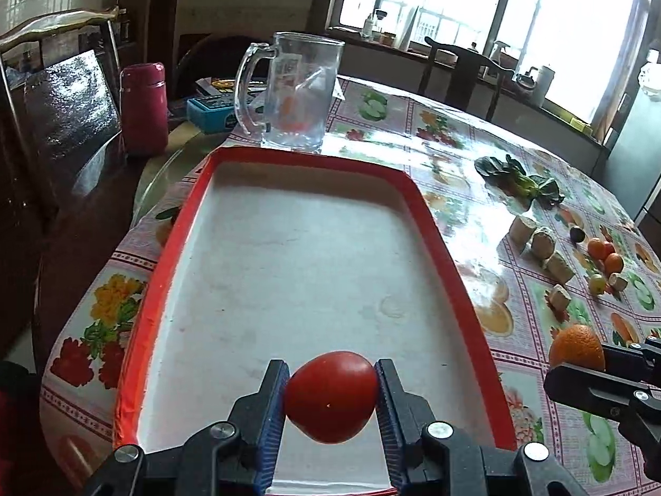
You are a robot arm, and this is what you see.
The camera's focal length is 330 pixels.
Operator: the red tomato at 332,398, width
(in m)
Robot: Roughly 0.030 m.
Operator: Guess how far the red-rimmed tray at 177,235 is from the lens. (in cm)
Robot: Looks like 21.0 cm.
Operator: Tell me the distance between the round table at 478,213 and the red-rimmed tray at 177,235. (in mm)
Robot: I get 341 mm.
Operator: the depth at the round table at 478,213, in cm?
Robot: The camera is 37.3 cm from the round table at 478,213.
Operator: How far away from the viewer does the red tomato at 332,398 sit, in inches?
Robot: It's 4.0 in away.
